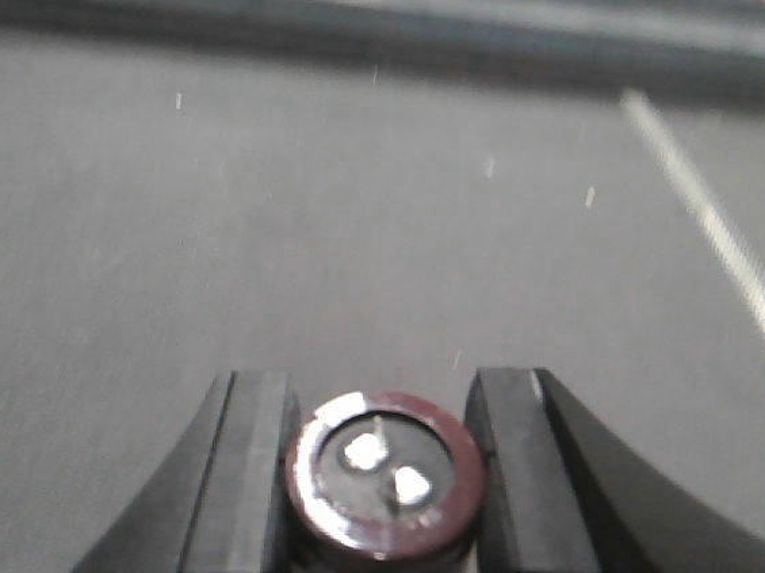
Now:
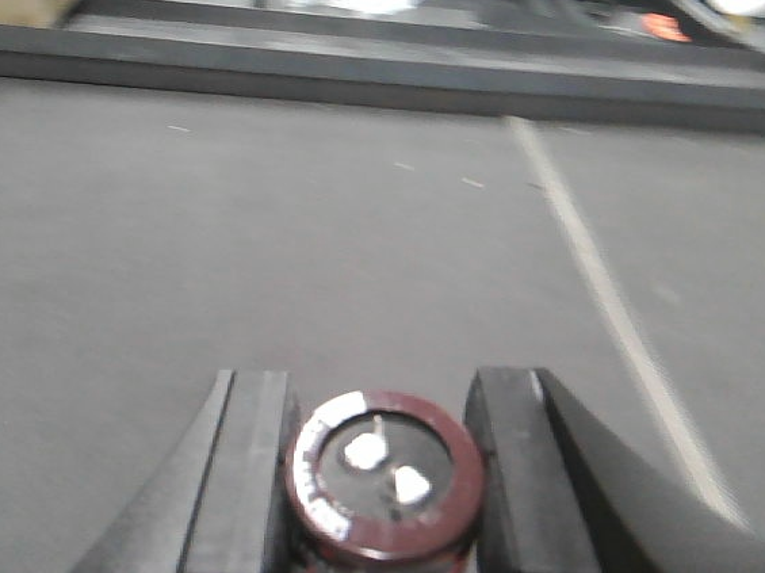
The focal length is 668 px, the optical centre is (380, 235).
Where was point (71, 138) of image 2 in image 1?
[23, 118]
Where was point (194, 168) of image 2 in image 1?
[196, 169]
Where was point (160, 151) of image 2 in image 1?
[149, 139]
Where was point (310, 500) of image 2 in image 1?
moved
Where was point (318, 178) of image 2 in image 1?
[370, 187]
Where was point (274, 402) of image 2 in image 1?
on the gripper
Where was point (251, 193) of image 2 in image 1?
[276, 210]
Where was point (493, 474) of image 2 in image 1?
on the gripper
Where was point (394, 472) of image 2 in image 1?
moved
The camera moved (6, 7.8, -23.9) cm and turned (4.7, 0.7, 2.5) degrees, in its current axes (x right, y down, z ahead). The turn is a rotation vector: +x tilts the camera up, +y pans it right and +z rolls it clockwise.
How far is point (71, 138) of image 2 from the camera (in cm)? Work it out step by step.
In image 1: (23, 118)
Lens distortion: small
Without the rotation = (23, 118) rotated by (-4.7, -0.7, -2.5) degrees = (13, 189)
Disparity in x = 13 - 71 = -58 px
Pixels from centre = 13 - 380 = -367 px
Depth = (focal length * move right - pixels from centre * move ahead) / disparity = (668 * 6 - (-367) * (-23.9)) / (-58) = (4008 - 8771.3) / (-58) = -4763.3 / (-58) = 82.1 cm
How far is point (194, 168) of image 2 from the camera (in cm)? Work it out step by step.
In image 1: (196, 169)
Lens distortion: small
Without the rotation = (196, 169) rotated by (-4.7, -0.7, -2.5) degrees = (186, 232)
Disparity in y = 232 - 168 = 64 px
Pixels from centre = 232 - 235 = -3 px
Depth = (focal length * move down - pixels from centre * move ahead) / disparity = (668 * 7.8 - (-3) * (-23.9)) / 64 = (5210.4 - 71.7) / 64 = 5138.7 / 64 = 80.3 cm
